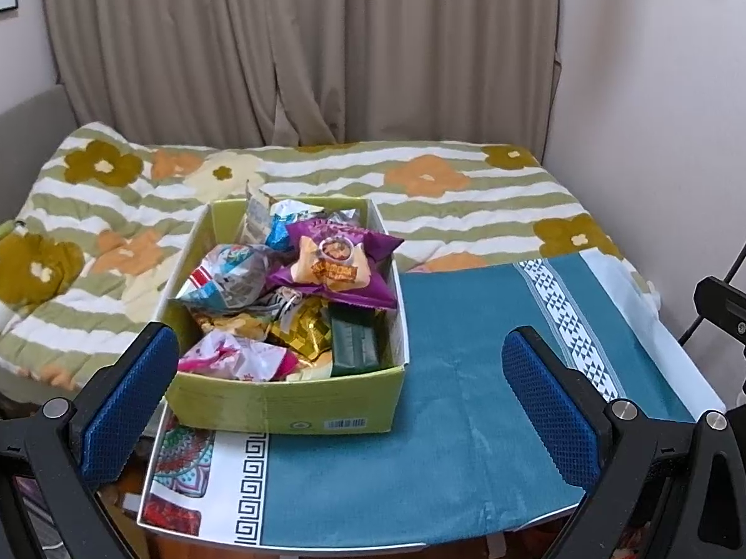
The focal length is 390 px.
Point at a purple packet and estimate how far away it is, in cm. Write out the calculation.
Position in the image: (337, 257)
Endpoints: (330, 300), (348, 224)
Size in the image = √((348 − 330)² + (300 − 224)²) = 78 px
Real size ≈ 8.9 cm
Depth = focal length × real size ÷ size in the image = 390 × 8.9 ÷ 78 = 44.5 cm
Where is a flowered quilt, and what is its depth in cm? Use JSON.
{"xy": [49, 299], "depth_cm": 81.7}
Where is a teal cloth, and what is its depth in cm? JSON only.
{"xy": [462, 465], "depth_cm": 36.1}
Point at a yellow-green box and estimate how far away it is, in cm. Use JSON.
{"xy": [358, 403], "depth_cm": 37.0}
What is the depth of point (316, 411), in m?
0.37
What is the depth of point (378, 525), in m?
0.31
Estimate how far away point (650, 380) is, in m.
0.40
